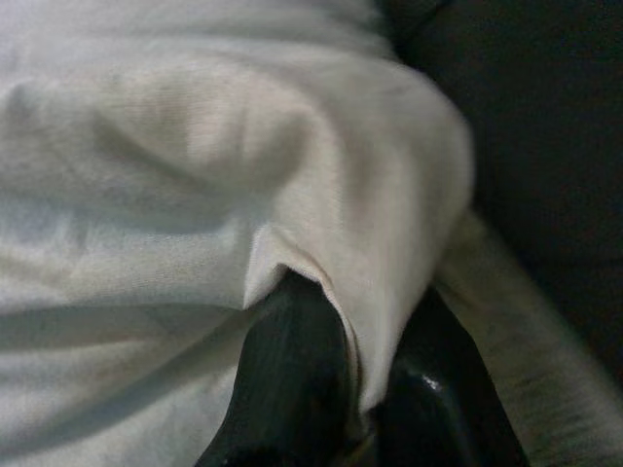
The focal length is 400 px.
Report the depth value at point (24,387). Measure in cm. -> Estimated at 8 cm.
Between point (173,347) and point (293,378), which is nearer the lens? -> It's point (293,378).
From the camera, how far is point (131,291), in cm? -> The camera is 8 cm from point (131,291).
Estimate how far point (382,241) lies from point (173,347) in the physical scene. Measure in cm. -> Roughly 5 cm.
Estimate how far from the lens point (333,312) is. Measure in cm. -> Looks like 6 cm.
